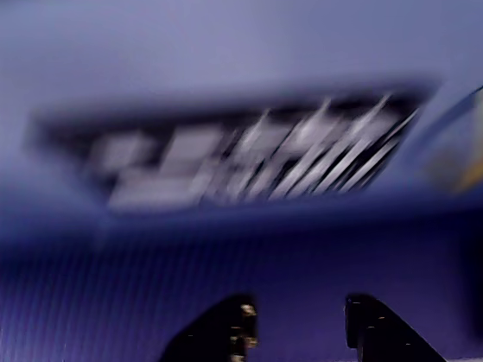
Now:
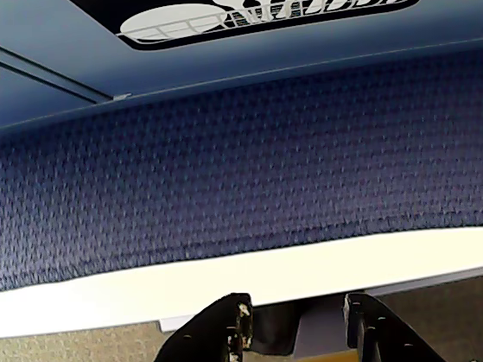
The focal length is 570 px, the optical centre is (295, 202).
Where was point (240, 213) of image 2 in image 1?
out of view
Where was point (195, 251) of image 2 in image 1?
out of view
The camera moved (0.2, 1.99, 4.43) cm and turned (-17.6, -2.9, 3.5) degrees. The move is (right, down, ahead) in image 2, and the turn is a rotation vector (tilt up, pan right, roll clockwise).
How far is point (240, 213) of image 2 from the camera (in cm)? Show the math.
Same point in image 1: out of view, so can't triangulate
Estimated depth ~ 34.4 cm
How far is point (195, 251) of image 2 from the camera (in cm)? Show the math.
Same point in image 1: out of view, so can't triangulate
Estimated depth ~ 34.9 cm
